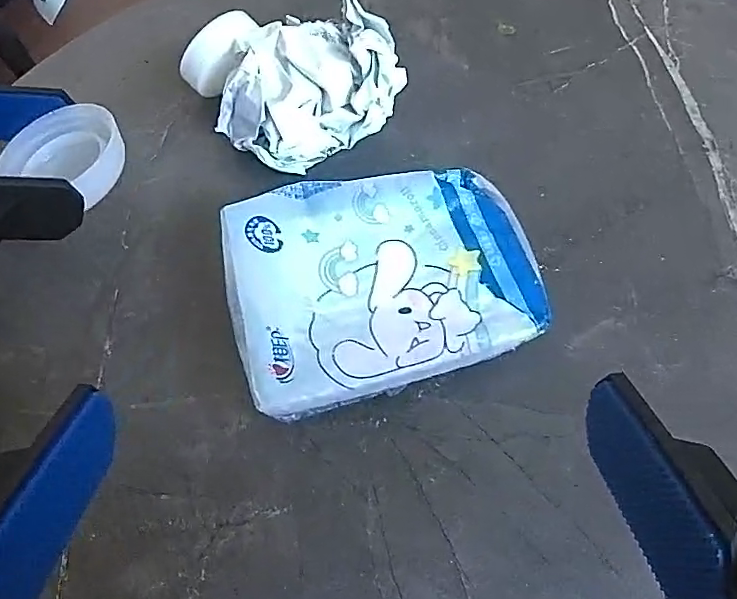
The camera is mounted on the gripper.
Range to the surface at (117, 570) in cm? 13.0
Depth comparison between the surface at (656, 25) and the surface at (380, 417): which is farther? surface at (656, 25)
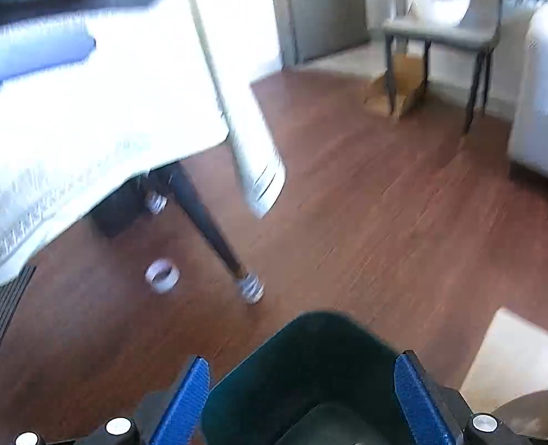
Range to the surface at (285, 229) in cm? 93.0
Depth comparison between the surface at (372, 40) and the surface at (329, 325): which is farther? surface at (372, 40)
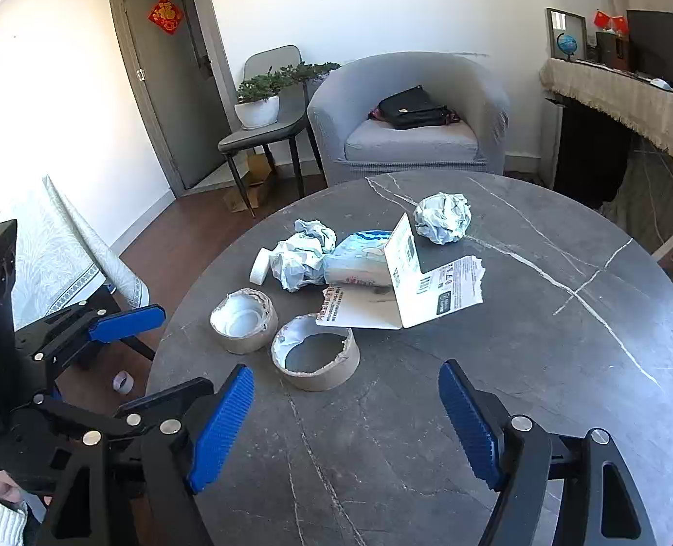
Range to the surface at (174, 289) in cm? 118.9
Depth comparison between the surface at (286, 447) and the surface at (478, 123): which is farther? surface at (478, 123)
